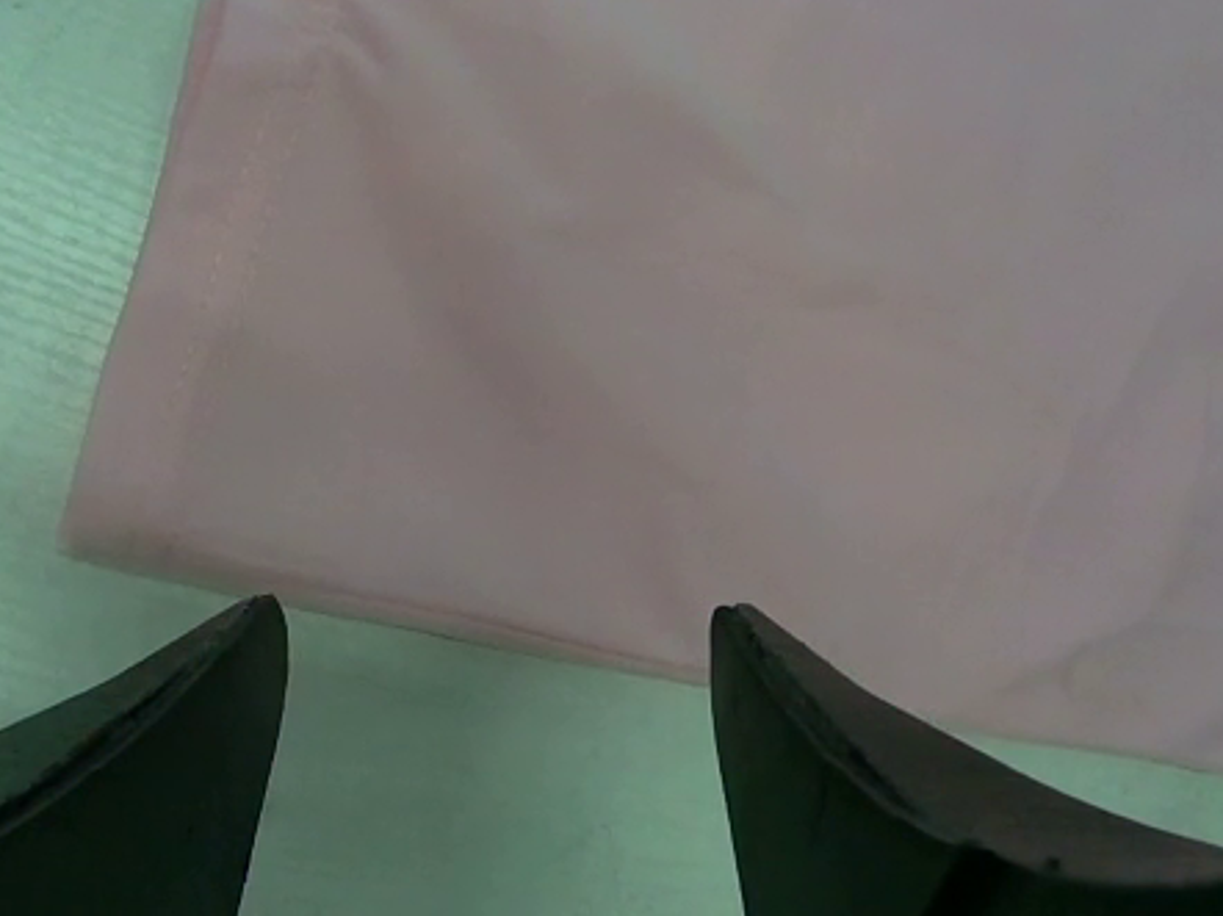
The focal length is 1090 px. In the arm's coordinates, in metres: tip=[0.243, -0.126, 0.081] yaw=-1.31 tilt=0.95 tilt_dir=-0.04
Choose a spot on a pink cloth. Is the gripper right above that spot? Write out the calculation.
Pink cloth: pixel (878, 233)
Where the gripper would land: (385, 586)
Offset right in the image ≈ 0.113 m
Offset up in the image ≈ 0.079 m
Image right, in the arm's axes = (cos(yaw), sin(yaw)) = (cos(-1.31), sin(-1.31)) = (0.258, -0.966)
Image up, in the arm's axes = (-sin(yaw), cos(yaw)) = (0.966, 0.258)
Move = offset right × image right + offset up × image up = 0.113 × (0.258, -0.966) + 0.079 × (0.966, 0.258) = (0.105, -0.089) m
Target = tip + move = (0.243, -0.126) + (0.105, -0.089) = (0.348, -0.215) m
Distance to move = √(0.105² + (-0.089)²) = 0.138 m
Lined up (within 0.02 m)? 0.138 ≥ 0.02, so no
